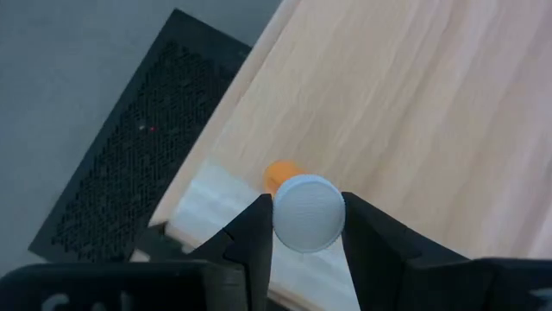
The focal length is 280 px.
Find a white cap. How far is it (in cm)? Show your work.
Location: (309, 202)
Edges: (308, 174), (308, 251)
Size in the image = 251 − 174 = 77 px
Real size ≈ 2.7 cm
Depth = focal length × real size / size in the image = 280 × 2.7 / 77 = 9.8 cm
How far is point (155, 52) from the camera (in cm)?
62.0
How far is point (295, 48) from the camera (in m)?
0.18
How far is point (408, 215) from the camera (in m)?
0.17
